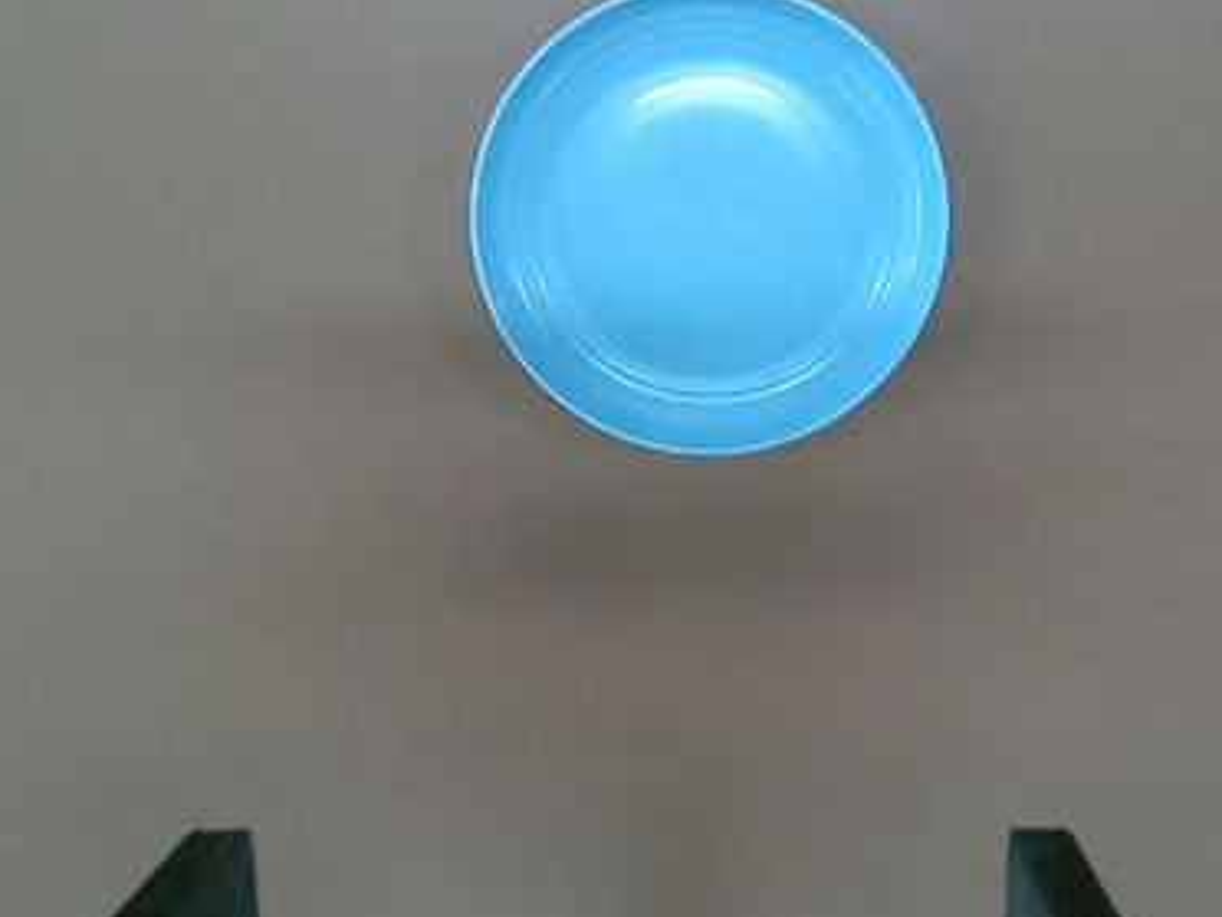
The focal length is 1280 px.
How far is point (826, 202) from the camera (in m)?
0.542
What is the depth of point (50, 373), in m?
0.565
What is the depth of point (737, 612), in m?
0.596
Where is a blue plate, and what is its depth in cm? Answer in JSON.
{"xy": [711, 179], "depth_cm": 54.1}
